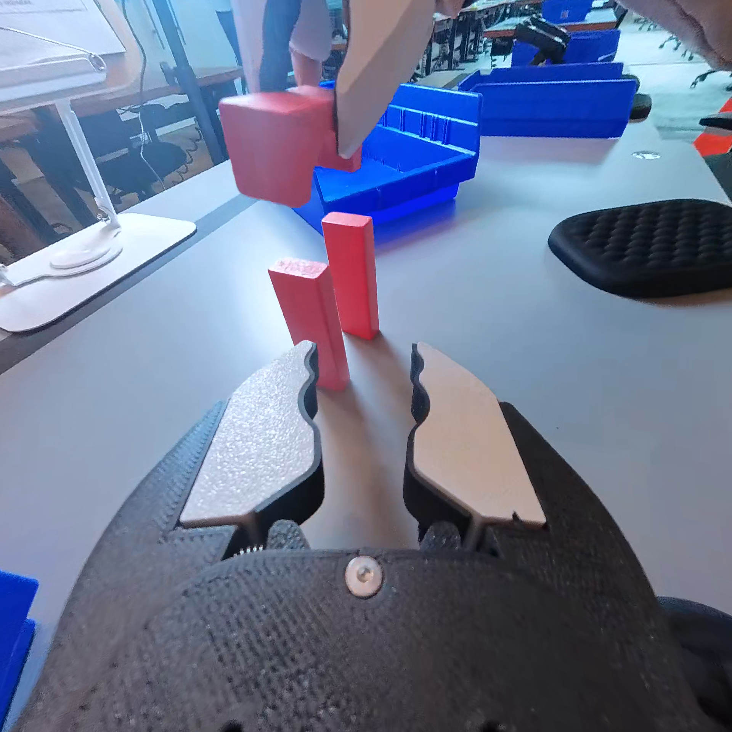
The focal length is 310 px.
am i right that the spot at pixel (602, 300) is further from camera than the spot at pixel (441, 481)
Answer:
yes
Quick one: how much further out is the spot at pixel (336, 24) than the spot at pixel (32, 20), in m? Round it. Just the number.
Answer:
3.10
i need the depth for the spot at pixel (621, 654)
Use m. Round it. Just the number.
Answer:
0.04
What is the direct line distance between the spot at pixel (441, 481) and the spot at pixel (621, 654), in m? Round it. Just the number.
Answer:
0.04
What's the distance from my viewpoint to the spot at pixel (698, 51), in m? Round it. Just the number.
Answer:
0.19
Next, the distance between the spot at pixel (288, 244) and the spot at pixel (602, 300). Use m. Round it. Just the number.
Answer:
0.32
